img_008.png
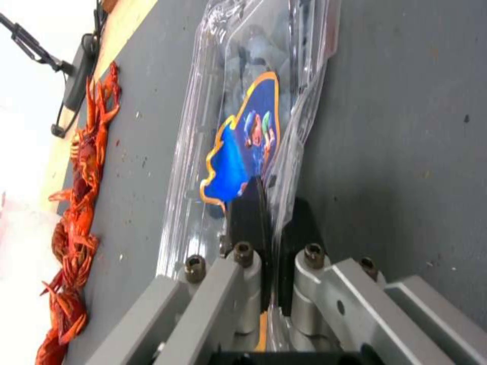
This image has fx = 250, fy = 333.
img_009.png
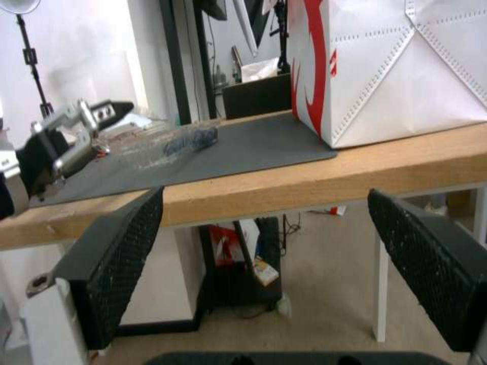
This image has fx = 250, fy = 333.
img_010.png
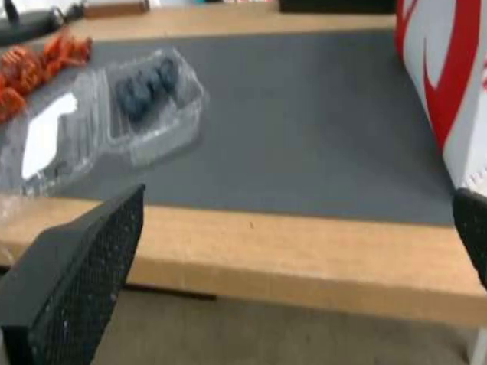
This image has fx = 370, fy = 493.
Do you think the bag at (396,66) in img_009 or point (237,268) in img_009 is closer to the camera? bag at (396,66) in img_009
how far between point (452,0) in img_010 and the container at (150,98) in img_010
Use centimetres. 32.9
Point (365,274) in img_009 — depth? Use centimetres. 131.1
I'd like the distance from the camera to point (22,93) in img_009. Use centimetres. 97.2
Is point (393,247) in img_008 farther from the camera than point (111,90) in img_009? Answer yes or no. no
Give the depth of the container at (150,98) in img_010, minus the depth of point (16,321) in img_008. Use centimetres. 14.7
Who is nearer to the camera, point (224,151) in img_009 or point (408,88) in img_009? point (408,88) in img_009
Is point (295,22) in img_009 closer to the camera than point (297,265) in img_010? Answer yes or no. no
